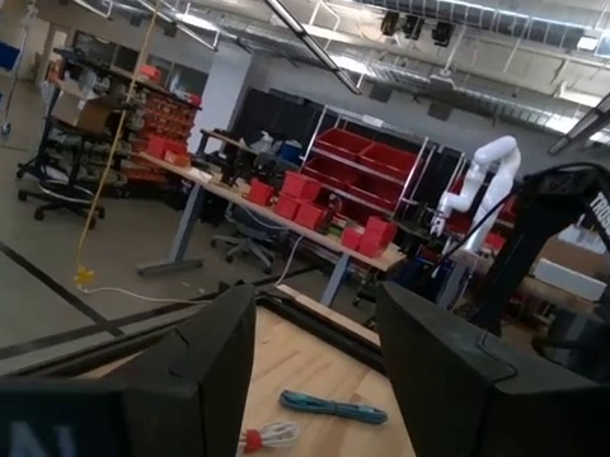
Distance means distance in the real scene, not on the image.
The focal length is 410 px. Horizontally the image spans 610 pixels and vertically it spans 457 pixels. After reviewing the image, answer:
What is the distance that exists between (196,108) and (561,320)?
15.603ft

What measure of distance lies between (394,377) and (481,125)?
517.0cm

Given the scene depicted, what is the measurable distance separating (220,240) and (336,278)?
2.26 m

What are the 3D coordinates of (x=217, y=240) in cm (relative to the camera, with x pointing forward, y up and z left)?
(445.6, -13.2, 95.6)

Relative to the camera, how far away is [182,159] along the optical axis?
2.98 m

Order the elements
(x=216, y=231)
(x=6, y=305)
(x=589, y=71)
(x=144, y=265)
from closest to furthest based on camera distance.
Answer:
1. (x=6, y=305)
2. (x=144, y=265)
3. (x=589, y=71)
4. (x=216, y=231)

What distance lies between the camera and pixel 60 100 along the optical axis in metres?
3.26

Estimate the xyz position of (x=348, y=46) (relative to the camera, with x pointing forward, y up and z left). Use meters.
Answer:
(4.834, 2.128, -0.504)

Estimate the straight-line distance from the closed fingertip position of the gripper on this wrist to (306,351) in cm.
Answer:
65.7

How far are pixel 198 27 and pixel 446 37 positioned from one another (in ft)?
10.87

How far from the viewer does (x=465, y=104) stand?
15.146 feet

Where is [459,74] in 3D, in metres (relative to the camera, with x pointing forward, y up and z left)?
(4.234, 1.562, -1.555)

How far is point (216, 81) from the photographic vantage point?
5593mm

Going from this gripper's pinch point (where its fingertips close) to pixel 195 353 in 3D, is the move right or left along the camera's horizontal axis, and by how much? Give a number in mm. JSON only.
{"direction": "left", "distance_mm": 22}

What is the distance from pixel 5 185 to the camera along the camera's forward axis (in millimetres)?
3572

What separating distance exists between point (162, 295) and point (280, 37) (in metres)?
3.69

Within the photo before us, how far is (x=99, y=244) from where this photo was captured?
3.17 metres

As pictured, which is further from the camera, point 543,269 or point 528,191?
point 543,269

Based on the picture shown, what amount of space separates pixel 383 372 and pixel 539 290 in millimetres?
1698

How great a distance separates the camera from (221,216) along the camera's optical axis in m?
4.87

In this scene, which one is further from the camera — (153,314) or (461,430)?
(153,314)

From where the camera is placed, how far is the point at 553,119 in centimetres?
408.5

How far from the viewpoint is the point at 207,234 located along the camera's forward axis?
4.57m

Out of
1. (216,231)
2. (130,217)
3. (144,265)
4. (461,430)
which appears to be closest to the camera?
(461,430)

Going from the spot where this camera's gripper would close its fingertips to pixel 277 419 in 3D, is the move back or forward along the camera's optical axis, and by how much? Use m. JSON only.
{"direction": "forward", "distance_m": 0.409}

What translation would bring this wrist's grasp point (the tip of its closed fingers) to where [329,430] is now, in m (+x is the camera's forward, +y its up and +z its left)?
(0.429, -0.247, -0.027)

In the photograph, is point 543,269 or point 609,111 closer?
point 543,269
